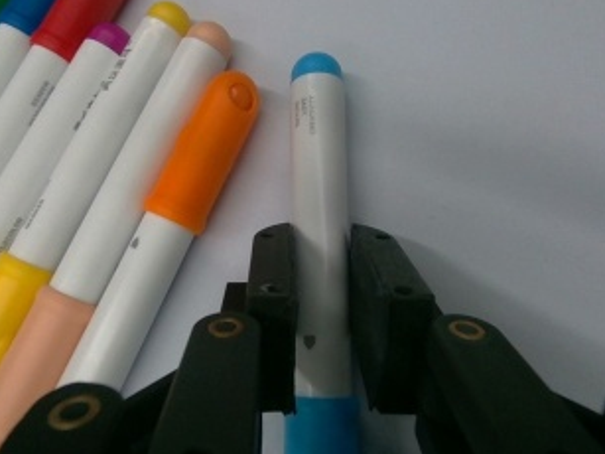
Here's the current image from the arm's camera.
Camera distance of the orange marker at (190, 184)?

Roughly 11.1 cm.

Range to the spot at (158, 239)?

Roughly 10.8 cm.

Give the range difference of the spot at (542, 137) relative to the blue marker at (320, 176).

Roughly 2.0 cm.

